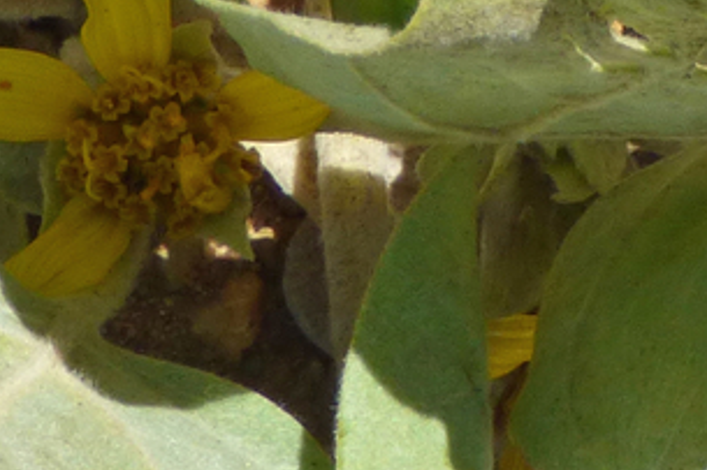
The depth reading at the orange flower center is 0.295 metres.
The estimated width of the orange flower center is 0.019 metres.
